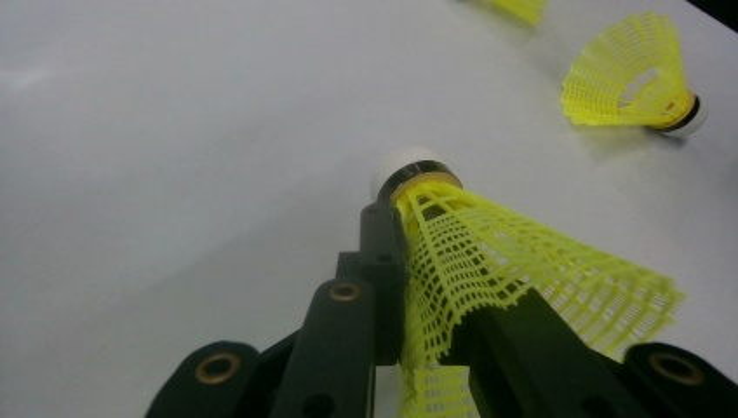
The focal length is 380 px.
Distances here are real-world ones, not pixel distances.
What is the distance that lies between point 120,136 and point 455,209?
14.8 cm

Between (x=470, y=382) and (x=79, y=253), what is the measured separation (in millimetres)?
139

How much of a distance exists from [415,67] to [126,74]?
0.506 ft

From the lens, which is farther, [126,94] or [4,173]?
[126,94]

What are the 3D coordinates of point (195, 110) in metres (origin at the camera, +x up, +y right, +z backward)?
(0.046, -0.082, -0.177)

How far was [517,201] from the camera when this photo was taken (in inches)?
7.48

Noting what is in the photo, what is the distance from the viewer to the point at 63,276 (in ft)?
0.423

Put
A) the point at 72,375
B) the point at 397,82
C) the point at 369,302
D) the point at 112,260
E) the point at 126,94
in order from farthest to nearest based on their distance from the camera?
the point at 397,82, the point at 126,94, the point at 112,260, the point at 72,375, the point at 369,302

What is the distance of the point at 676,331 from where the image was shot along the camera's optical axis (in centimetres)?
16.9

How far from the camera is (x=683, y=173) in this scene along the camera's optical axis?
0.753 feet

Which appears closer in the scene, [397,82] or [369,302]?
[369,302]

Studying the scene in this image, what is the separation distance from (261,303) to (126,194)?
71 mm

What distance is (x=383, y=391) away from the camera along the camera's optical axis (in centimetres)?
12.9

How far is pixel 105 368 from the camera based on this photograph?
0.386 ft

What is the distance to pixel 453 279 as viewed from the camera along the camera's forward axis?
77 millimetres

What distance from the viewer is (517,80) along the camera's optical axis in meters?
0.244

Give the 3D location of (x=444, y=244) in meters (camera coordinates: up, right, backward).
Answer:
(-0.008, 0.017, -0.085)

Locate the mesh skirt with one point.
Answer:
(523, 269)
